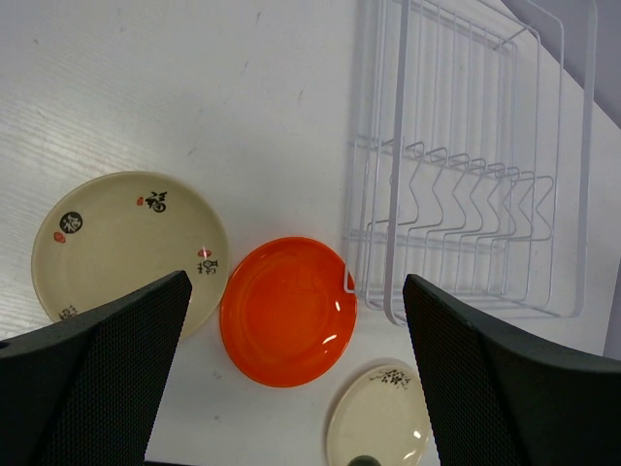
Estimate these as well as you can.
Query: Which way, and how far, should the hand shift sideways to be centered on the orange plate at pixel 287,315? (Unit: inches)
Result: left: 0.7
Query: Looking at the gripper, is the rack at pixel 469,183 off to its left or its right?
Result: right
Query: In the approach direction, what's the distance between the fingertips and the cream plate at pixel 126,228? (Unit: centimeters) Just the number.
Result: 12.5
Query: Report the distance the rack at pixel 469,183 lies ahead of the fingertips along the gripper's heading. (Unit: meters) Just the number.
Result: 0.301
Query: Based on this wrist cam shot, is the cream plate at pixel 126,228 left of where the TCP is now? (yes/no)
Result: Yes.
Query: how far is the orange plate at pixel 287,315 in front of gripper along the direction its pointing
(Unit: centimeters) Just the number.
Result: 10.2
